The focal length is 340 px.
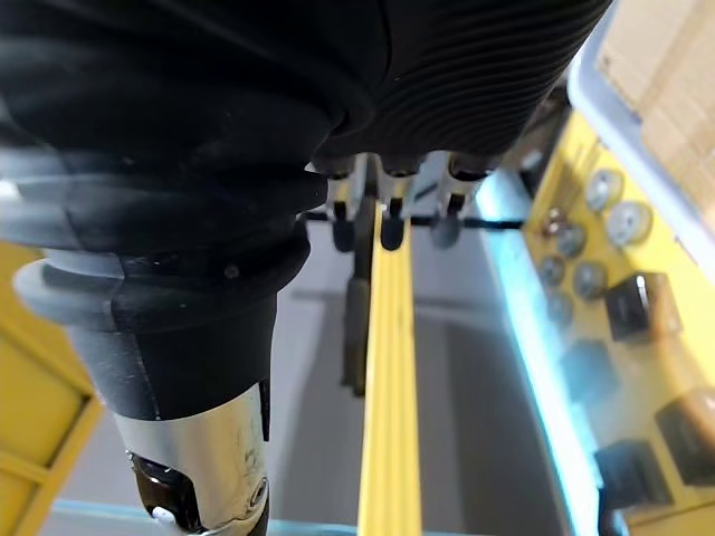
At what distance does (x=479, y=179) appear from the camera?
4.98 inches

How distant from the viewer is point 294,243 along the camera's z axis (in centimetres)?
7.0

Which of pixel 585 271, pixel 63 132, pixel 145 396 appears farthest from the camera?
pixel 585 271

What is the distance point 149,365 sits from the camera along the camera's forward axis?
63 mm

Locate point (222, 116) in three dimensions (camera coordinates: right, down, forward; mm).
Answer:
(-18, -23, 48)

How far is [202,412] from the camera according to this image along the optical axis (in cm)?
7.5

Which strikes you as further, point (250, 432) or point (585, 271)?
point (585, 271)

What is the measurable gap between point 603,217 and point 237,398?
761 millimetres

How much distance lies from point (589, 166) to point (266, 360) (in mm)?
824

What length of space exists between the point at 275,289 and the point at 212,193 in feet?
0.08

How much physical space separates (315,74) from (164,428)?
0.07 m

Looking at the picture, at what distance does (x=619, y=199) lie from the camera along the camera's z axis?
59.8 cm

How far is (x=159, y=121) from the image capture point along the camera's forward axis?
45 mm

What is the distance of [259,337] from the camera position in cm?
7.6

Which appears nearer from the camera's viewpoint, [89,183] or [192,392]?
[89,183]

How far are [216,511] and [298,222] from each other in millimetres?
79

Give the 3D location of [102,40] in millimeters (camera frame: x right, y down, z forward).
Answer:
(-28, -27, 38)

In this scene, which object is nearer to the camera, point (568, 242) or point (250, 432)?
point (250, 432)

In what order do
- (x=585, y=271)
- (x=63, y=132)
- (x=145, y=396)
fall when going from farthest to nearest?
1. (x=585, y=271)
2. (x=145, y=396)
3. (x=63, y=132)

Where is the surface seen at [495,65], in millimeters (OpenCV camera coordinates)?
(28, -41, 64)

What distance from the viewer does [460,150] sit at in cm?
8.8

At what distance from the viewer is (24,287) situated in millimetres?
50
